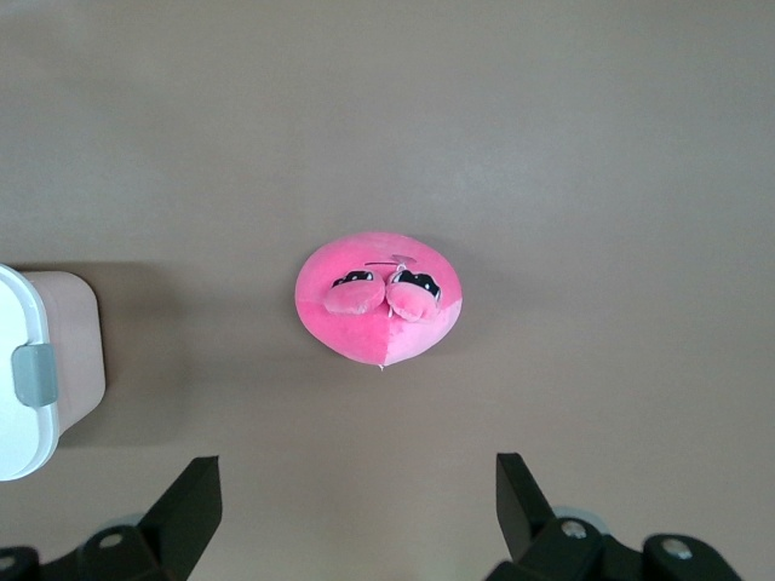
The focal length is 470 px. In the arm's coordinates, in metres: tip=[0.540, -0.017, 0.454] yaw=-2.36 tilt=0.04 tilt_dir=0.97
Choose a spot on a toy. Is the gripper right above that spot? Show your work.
Toy: at (378, 293)
Spot straight below the gripper: (389, 314)
Gap right in the picture: about -0.009 m
Gap up in the picture: about 0.025 m
Picture right, in the arm's axes = (cos(yaw), sin(yaw)) = (cos(-2.36), sin(-2.36)) = (-0.710, -0.704)
Picture up, in the arm's axes = (-sin(yaw), cos(yaw)) = (0.704, -0.710)
Move = gap right * picture right + gap up * picture up = -0.009 * (-0.710, -0.704) + 0.025 * (0.704, -0.710) = (0.024, -0.011) m
Target = tip + move = (0.540, -0.017) + (0.024, -0.011) = (0.564, -0.028) m
Length of the move = sqrt(0.024^2 + (-0.011)^2) = 0.026 m
Lined up (within 0.02 m)? 0.026 >= 0.02, so no
